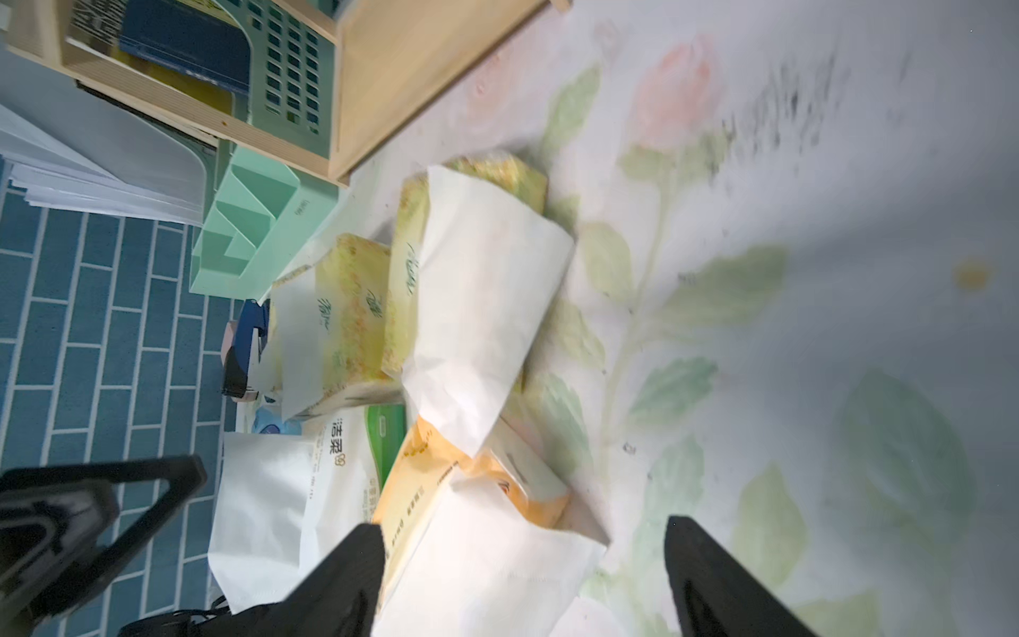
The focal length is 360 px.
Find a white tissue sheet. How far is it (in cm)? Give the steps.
Pixel: (493, 257)
Endpoints: (412, 403), (509, 194)
Size in the image = √((509 - 412)² + (403 - 194)²) = 230 px
Real size ≈ 11.8 cm
Depth = focal length × real size / size in the image = 360 × 11.8 / 230 = 18.5 cm
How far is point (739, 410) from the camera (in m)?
0.145
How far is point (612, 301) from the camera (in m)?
0.186
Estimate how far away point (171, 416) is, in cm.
64.7
